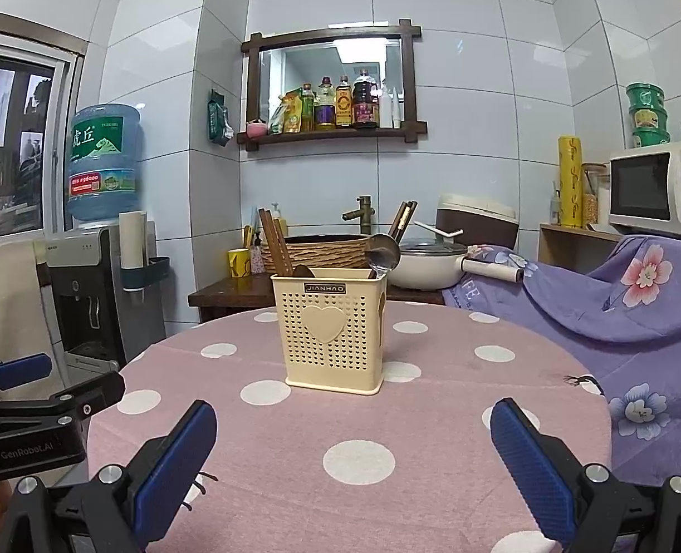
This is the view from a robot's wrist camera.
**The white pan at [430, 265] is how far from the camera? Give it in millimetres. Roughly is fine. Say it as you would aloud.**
nine hundred thirty millimetres

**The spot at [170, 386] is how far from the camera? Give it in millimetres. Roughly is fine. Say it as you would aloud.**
four hundred fifty-two millimetres

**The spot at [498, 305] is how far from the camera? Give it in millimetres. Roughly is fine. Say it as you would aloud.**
eight hundred fifty-five millimetres

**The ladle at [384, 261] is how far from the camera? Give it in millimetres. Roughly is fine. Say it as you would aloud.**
four hundred eighteen millimetres

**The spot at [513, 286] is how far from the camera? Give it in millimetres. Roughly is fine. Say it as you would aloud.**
eight hundred forty-four millimetres

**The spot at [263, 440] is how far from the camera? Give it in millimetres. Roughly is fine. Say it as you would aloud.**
three hundred thirty-eight millimetres

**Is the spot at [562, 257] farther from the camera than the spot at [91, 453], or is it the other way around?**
the spot at [562, 257]

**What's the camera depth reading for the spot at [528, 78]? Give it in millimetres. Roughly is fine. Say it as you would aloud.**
one thousand one hundred sixty millimetres

